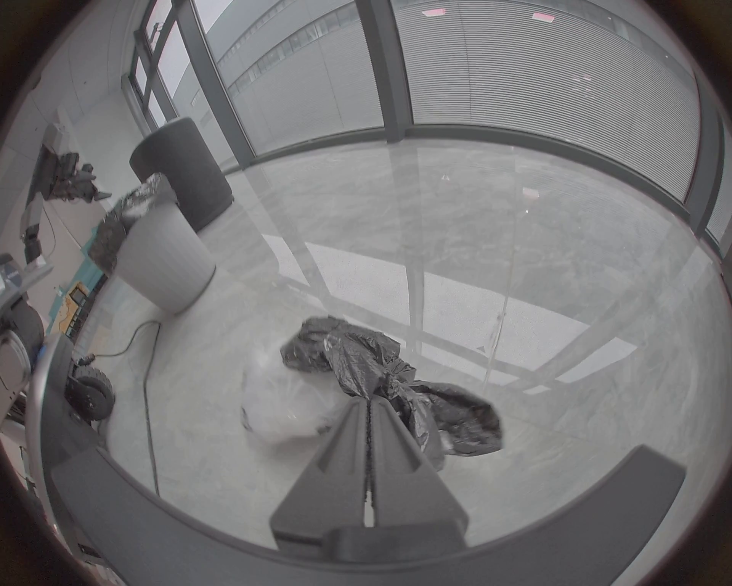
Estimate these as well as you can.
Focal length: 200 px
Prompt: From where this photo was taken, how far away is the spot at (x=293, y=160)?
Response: I'd say 971 mm.

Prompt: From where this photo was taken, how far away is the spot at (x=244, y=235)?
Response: I'd say 488 mm.

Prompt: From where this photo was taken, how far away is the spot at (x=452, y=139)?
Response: I'd say 679 mm.

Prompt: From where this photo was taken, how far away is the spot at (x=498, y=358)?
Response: I'd say 178 mm.

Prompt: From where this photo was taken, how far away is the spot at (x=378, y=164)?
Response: I'd say 589 mm.

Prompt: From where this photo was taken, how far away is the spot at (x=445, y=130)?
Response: I'd say 666 mm.

